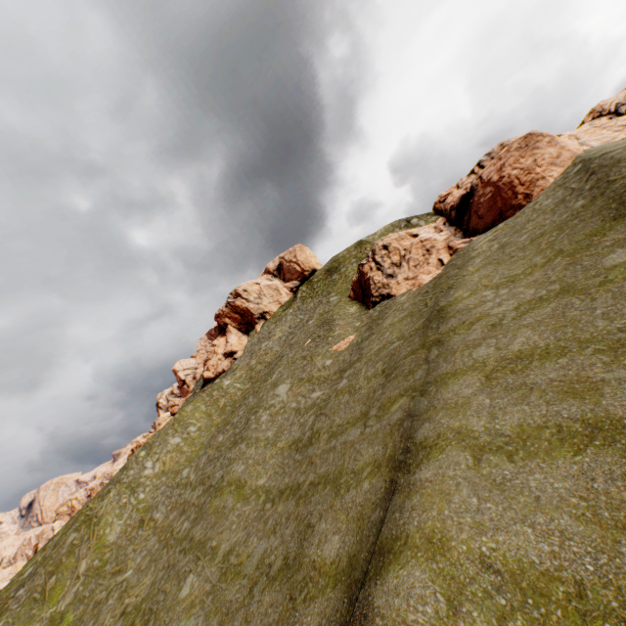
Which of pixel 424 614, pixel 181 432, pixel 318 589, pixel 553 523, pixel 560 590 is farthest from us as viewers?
pixel 181 432

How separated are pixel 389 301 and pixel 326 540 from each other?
2264cm

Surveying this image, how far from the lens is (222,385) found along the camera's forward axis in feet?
133

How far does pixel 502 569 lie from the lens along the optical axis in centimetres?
544

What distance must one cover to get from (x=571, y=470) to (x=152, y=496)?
3051 centimetres

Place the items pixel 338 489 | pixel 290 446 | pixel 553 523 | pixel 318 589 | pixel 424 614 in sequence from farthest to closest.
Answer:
pixel 290 446 > pixel 338 489 > pixel 318 589 > pixel 553 523 > pixel 424 614

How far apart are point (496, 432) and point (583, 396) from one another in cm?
211

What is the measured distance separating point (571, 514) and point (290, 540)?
31.1ft

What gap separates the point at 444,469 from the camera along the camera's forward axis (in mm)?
7961

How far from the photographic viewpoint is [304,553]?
10359 millimetres

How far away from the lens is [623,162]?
15.0 meters

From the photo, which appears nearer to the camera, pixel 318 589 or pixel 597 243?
pixel 318 589

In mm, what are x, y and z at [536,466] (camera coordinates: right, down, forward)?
(4817, 3299, 6746)

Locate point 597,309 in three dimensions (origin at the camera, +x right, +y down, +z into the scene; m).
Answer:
(8.60, -0.10, 9.47)

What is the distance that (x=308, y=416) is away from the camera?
21.3m

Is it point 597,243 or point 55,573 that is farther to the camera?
point 55,573

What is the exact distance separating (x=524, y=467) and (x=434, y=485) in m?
2.05

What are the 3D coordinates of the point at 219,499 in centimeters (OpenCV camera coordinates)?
(-574, 1145, 1923)

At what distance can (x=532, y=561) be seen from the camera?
534cm

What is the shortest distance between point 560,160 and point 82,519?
4788 centimetres

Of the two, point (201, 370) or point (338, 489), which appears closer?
point (338, 489)

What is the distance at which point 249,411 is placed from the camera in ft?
94.1

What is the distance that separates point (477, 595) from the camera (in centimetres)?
531
